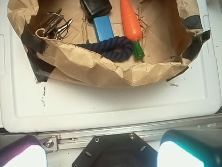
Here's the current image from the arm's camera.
depth of the blue block located at (104,28)
Answer:
28.0cm
For this image, determine the depth of the white lid located at (109,102).
Answer:
28.0cm
Estimate how far the blue block located at (104,28) lies from the white lid located at (109,102) in the physical scene.
Answer:
13.2cm
Measure how far the surface at (22,29) and the surface at (120,17) are from each other.
Answer:
18.2cm
The surface at (120,17) is less than 54cm from camera, true? (Y/N)
Answer:
Y
